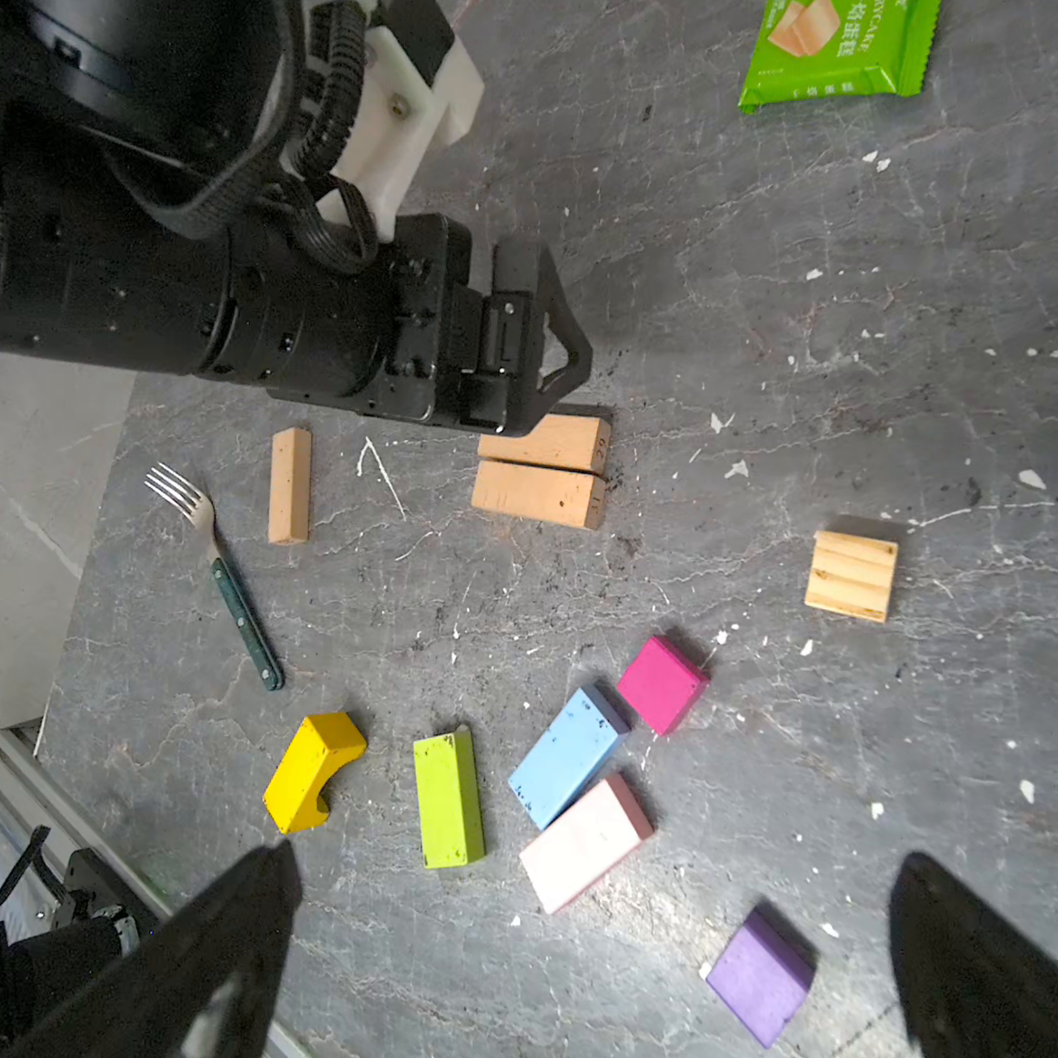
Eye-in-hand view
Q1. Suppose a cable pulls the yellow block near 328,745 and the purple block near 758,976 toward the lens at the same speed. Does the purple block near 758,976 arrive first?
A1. Yes

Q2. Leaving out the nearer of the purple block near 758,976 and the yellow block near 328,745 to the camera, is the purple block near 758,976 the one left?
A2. No

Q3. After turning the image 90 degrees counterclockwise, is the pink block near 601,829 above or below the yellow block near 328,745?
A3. Above

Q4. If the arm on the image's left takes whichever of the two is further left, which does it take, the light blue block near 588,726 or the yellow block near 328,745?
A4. The yellow block

